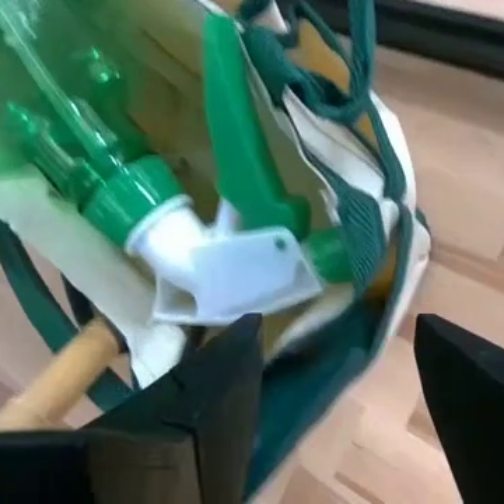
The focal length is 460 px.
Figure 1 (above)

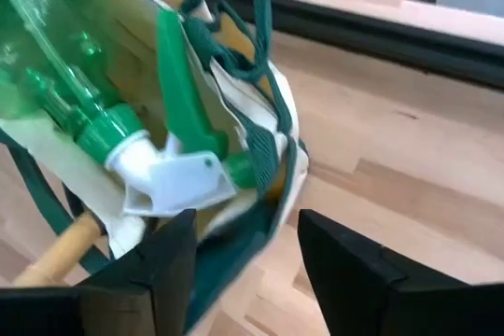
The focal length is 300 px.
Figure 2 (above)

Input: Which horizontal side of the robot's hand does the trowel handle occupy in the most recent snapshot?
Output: left
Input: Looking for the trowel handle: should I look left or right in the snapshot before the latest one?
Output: left
